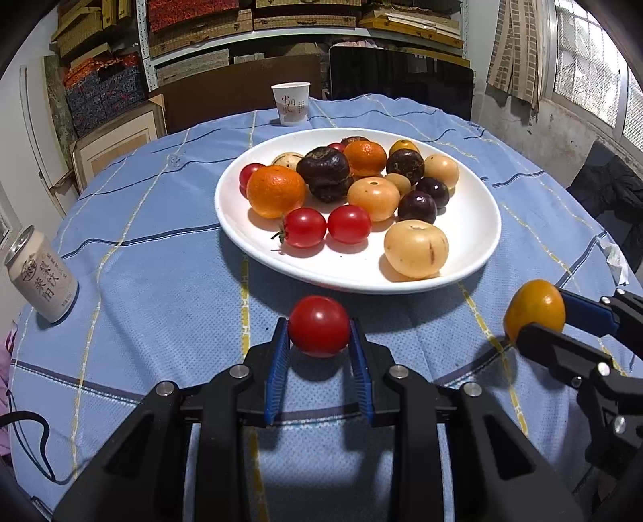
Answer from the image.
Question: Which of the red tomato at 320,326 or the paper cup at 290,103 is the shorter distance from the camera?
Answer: red tomato

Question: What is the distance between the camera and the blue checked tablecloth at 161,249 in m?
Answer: 0.202

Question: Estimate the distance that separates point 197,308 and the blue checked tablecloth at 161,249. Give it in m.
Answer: 0.090

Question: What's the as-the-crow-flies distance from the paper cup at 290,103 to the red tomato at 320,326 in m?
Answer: 0.429

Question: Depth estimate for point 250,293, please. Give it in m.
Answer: 0.168

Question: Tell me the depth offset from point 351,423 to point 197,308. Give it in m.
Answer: 0.049

